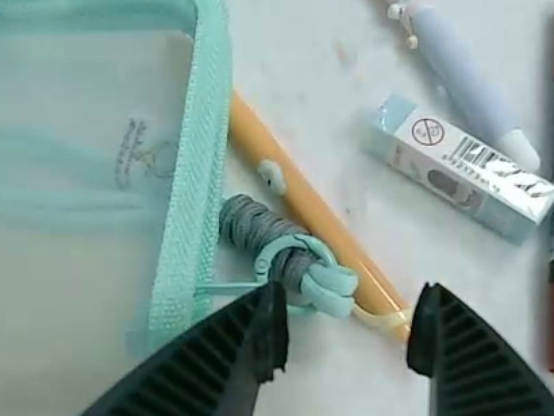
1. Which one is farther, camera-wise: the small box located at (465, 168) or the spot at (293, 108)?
The spot at (293, 108) is farther.
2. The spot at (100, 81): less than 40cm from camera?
yes
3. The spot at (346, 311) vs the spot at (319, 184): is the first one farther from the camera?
no
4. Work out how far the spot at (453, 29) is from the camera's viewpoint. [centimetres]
Looks like 23cm.
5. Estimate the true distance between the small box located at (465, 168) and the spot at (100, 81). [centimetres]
approx 13cm
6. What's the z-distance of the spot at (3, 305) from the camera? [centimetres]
About 19cm.
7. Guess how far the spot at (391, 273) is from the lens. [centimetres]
The spot at (391, 273) sits about 19cm away.
